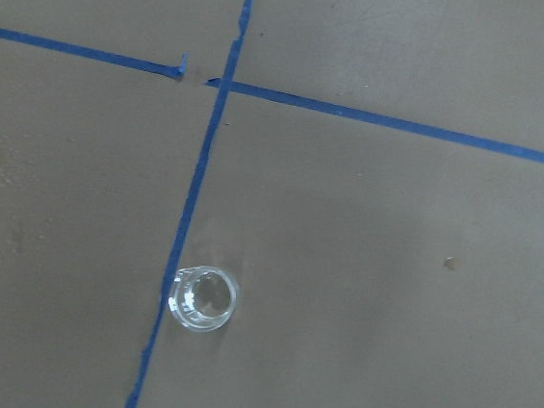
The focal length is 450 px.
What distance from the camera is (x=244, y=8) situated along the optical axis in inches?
17.25

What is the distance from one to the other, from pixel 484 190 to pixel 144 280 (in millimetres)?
322

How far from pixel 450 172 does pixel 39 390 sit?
16.48 inches

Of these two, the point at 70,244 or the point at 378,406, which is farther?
the point at 70,244

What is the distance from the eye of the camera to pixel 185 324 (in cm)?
40.0

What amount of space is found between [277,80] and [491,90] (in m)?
0.203

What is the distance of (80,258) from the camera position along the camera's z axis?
1.356 ft

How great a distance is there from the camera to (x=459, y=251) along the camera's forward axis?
1.310 feet

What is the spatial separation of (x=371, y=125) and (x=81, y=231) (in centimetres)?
28.7

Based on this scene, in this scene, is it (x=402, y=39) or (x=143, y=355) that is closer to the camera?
(x=143, y=355)

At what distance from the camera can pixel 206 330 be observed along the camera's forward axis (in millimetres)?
399

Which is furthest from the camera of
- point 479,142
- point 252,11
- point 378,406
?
point 252,11

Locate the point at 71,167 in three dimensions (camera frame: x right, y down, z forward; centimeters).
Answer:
(-18.9, -3.4, 42.5)

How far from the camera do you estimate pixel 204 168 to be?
419 mm

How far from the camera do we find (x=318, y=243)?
0.405 meters

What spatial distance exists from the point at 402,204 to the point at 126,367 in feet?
0.945

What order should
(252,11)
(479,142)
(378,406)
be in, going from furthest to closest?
(252,11) → (479,142) → (378,406)

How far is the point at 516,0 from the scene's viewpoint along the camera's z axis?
427mm

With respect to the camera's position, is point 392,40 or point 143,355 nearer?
point 143,355

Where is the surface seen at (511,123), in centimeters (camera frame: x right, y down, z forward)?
(22.5, -7.6, 41.2)

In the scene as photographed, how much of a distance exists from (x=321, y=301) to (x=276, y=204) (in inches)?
3.81

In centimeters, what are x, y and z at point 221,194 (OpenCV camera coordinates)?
(-4.6, -0.9, 41.5)

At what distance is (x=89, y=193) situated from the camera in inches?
16.56
